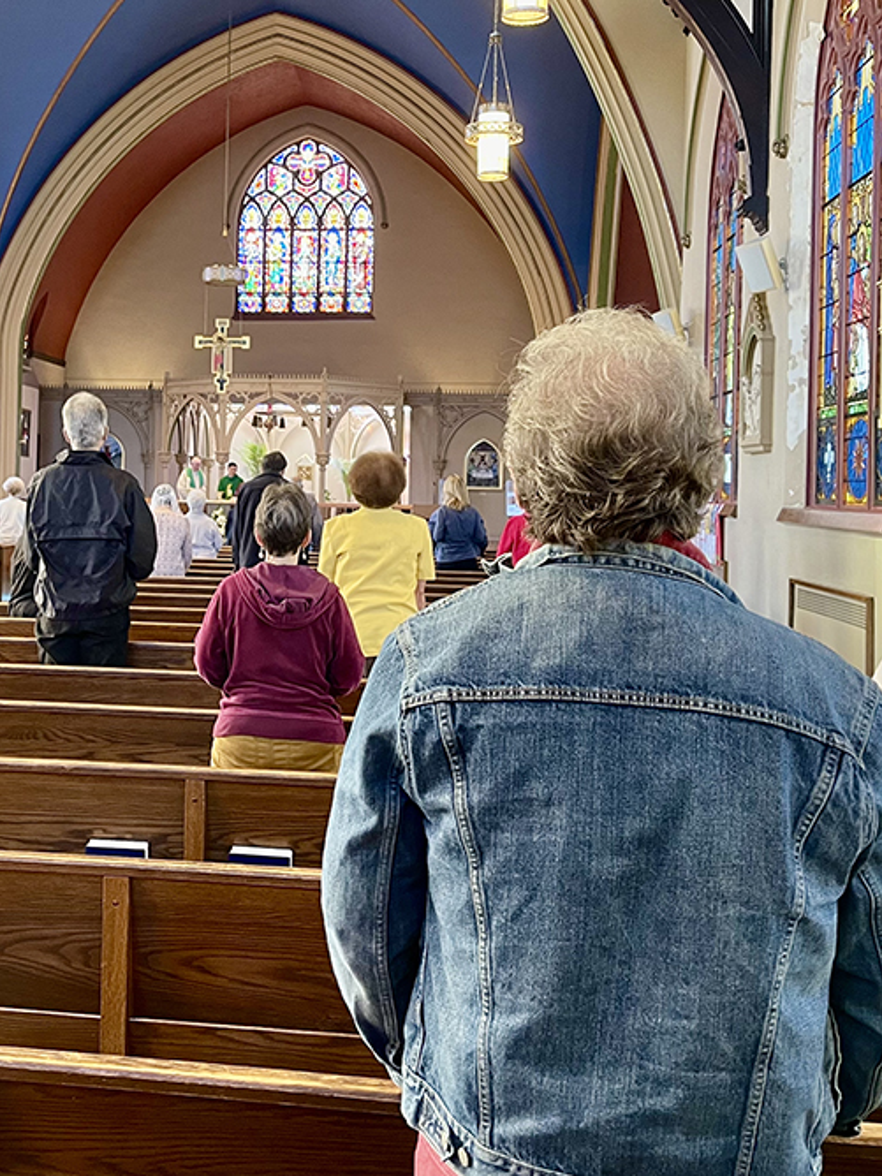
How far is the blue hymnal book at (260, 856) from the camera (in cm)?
343.6
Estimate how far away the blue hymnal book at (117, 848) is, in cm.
343.9
